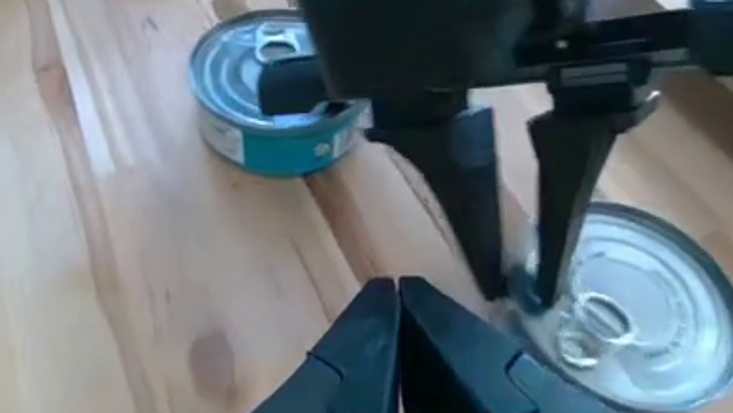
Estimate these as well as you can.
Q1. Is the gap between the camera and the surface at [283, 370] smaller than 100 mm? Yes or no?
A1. No.

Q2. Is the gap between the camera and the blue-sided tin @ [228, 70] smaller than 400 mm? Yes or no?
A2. Yes.

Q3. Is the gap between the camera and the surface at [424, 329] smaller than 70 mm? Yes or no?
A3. No.

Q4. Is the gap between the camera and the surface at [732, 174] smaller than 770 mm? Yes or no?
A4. Yes.

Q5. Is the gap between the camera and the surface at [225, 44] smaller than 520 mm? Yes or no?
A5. Yes.

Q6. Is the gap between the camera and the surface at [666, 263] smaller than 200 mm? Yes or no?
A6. No.

